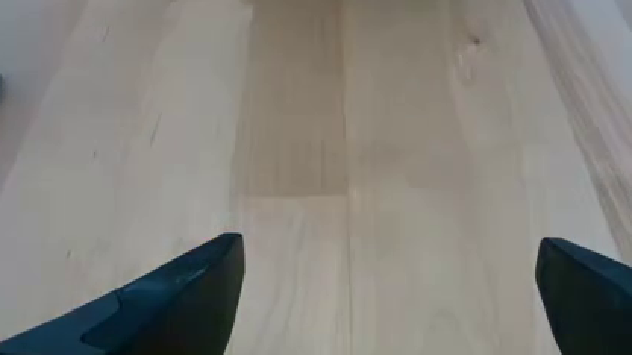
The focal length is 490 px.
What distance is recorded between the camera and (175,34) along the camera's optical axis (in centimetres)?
25.3

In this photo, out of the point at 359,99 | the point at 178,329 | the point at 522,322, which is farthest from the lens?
the point at 359,99

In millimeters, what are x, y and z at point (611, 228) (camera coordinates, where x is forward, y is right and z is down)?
(173, 107, 18)

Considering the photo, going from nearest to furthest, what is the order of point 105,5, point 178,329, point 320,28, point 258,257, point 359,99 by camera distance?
point 178,329, point 258,257, point 359,99, point 320,28, point 105,5

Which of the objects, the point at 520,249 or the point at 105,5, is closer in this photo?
the point at 520,249

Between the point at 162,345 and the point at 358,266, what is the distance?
0.10 meters

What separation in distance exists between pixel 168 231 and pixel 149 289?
0.11 m

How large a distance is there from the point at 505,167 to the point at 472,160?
0.01 meters

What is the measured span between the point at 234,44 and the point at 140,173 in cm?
8.3

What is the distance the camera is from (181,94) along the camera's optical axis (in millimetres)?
227

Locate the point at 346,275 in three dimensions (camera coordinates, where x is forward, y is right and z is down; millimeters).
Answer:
(170, 11, 34)

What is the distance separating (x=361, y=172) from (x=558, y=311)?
0.355 feet

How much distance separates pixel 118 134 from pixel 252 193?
69 millimetres

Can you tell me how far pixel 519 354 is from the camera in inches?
5.92

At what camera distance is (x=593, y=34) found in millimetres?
233

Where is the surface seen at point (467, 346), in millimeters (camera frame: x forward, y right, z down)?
(153, 48, 53)

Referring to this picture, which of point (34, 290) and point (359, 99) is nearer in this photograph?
point (34, 290)

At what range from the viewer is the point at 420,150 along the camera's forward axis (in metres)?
0.20

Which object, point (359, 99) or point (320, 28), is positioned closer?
point (359, 99)

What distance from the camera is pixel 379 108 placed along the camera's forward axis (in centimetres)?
21.4

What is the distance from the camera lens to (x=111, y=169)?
204 millimetres

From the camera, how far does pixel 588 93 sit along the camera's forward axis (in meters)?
0.21

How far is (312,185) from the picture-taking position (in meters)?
0.19
